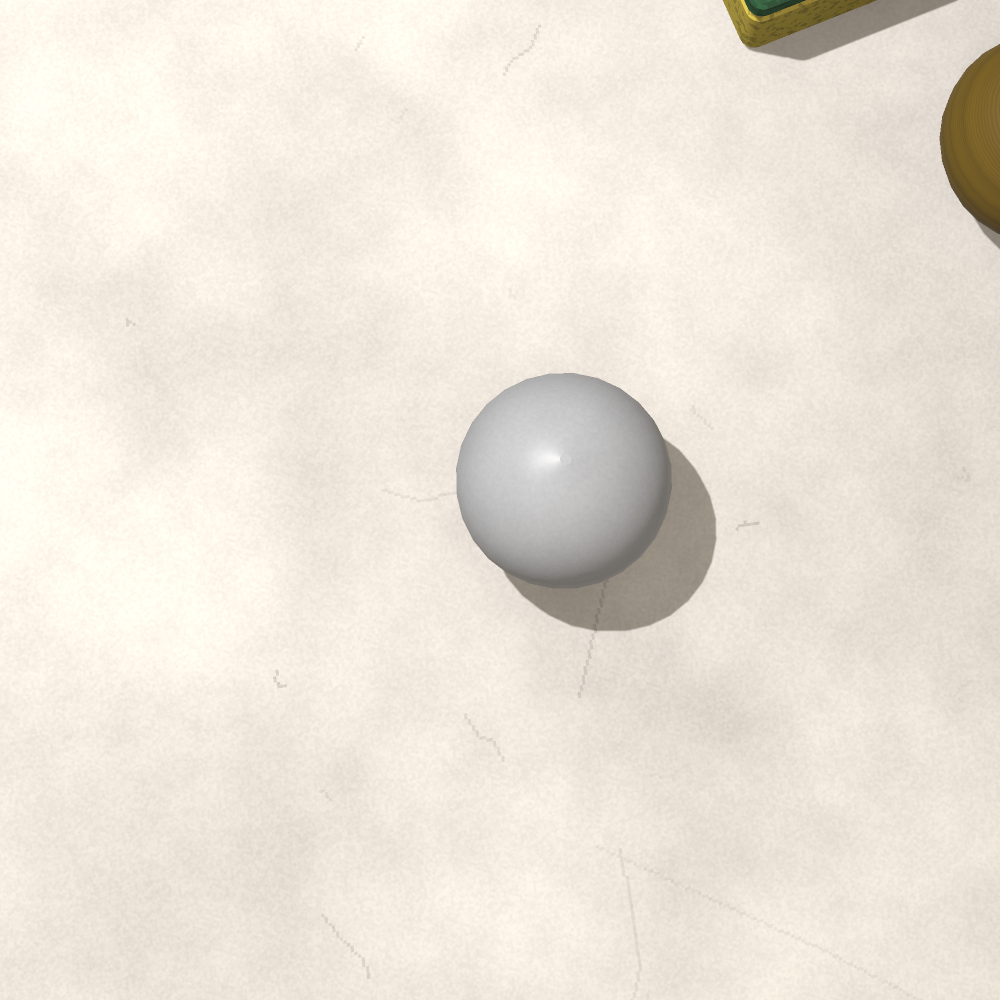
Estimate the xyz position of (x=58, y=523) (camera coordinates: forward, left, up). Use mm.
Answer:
(571, 91, -5)

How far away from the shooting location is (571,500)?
1.738 ft

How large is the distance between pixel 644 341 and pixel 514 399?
4.9cm

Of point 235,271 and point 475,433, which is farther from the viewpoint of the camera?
point 235,271

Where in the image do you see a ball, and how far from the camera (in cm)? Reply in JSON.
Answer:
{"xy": [563, 480], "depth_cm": 52.9}

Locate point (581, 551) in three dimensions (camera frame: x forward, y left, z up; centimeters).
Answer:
(53.5, -1.6, -1.0)

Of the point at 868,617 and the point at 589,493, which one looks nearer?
the point at 589,493

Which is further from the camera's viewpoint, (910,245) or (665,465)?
(910,245)

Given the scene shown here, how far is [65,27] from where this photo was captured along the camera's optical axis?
59.1cm

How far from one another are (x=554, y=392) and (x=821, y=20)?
111mm

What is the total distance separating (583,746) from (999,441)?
0.350 ft

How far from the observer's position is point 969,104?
1.812 ft

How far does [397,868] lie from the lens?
0.558m

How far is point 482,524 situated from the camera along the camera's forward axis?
539mm

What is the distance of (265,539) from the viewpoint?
1.872 ft

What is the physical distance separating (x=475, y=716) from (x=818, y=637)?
7.2 centimetres

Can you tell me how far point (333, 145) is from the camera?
23.07 inches

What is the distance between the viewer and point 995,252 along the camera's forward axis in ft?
1.907
